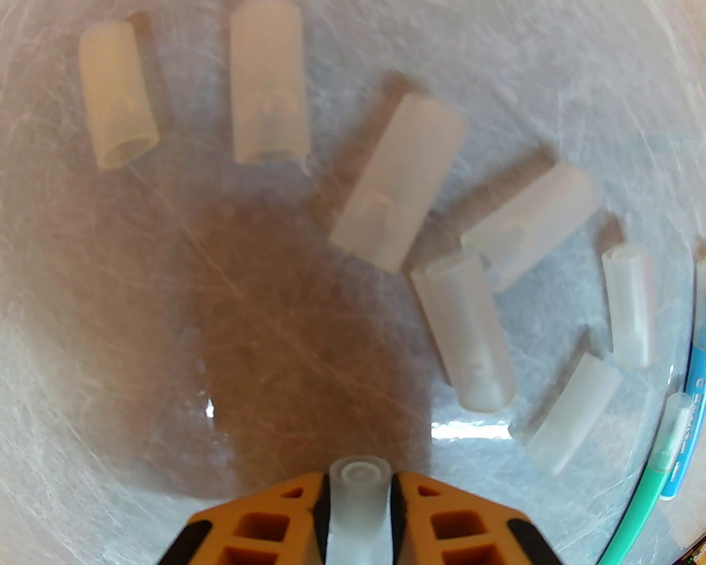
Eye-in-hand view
- If I want a cropped picture showing the translucent whitish stubby cap at (390,201) without the translucent pen cap at (626,264), should I cut from the left or right side?
a. right
b. left
- a
- A person stands opposite the camera, facing it. Is 'reach left from the translucent whitish stubby cap at (390,201)' the right advice for getting the translucent pen cap at (626,264)?
a. no
b. yes
- b
